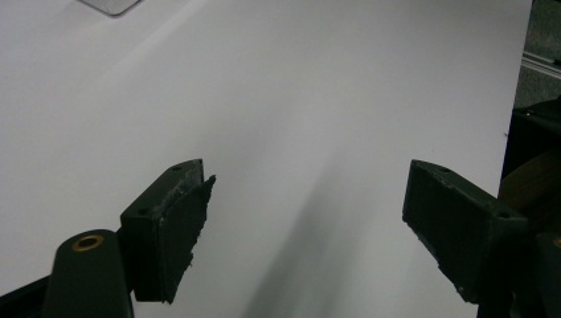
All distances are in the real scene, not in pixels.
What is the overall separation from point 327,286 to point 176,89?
16.9 centimetres

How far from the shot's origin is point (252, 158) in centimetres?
18.9

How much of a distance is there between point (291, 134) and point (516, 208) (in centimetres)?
25.3

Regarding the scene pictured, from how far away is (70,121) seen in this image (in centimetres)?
19.8

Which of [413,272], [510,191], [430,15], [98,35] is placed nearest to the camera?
[413,272]

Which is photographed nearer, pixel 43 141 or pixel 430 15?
pixel 43 141

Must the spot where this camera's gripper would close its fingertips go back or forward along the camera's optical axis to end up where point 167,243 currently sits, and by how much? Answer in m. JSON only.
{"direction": "back", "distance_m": 0.044}

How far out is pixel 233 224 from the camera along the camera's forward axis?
0.169 metres

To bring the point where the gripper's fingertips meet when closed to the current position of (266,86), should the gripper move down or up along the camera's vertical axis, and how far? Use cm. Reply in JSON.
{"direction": "up", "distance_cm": 6.2}

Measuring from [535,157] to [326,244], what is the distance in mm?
285

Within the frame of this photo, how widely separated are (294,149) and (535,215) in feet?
0.830

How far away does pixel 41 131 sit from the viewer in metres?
0.194

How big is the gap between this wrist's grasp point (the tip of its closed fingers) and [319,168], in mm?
75

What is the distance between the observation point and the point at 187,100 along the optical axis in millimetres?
210

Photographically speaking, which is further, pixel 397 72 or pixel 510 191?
pixel 510 191

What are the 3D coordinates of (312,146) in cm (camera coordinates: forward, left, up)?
(19.5, -2.2, 0.9)

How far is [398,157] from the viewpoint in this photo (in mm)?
193

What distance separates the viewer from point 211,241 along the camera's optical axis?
16.4 cm

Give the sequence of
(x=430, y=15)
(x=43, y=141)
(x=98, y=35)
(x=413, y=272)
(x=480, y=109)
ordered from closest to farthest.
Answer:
1. (x=413, y=272)
2. (x=43, y=141)
3. (x=480, y=109)
4. (x=98, y=35)
5. (x=430, y=15)

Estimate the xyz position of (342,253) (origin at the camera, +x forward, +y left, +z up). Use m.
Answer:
(0.163, -0.035, -0.054)

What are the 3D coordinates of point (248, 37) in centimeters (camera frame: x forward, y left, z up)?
(24.1, 2.7, 10.2)

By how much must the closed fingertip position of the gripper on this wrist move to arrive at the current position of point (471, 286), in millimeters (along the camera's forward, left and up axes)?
(-42, -38, -25)

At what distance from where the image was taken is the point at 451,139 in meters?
0.200

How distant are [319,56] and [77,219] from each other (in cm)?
20.3

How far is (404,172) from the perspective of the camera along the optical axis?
187mm

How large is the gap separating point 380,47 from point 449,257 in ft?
0.672

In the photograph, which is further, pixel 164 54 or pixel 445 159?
pixel 164 54
